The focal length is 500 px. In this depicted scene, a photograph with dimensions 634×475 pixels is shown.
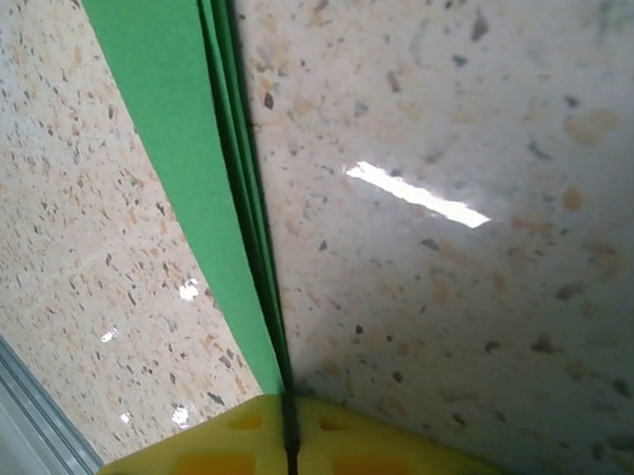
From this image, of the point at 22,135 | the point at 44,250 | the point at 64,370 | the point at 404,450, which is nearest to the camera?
the point at 404,450

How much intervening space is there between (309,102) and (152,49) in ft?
0.107

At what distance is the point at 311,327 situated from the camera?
8.2cm

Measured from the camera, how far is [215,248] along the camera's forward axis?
0.089 metres

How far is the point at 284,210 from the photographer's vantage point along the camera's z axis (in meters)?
0.076

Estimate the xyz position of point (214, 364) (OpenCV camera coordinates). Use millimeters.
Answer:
(-23, 28, 108)

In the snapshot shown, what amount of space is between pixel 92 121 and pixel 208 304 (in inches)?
1.88

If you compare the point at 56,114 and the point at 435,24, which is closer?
the point at 435,24

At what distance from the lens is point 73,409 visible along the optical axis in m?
0.201

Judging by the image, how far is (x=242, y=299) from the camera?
0.292 ft

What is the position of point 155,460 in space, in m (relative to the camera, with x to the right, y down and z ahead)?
(-0.022, 0.030, 0.065)

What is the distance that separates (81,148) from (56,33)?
0.083ft

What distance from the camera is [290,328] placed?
0.086 meters

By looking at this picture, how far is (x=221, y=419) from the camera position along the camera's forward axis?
0.078 m

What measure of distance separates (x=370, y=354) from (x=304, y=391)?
0.020 metres

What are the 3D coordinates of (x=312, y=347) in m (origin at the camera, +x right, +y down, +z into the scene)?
(-0.001, 0.018, 0.083)

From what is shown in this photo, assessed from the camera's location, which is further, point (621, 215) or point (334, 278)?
point (334, 278)

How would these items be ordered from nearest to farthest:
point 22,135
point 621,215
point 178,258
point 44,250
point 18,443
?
point 621,215 < point 178,258 < point 22,135 < point 44,250 < point 18,443

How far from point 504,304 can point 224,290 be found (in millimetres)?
51

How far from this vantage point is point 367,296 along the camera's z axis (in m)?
0.071

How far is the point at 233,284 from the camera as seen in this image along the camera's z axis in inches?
3.52

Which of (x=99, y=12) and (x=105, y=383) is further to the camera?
(x=105, y=383)

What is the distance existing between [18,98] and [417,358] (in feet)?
0.406
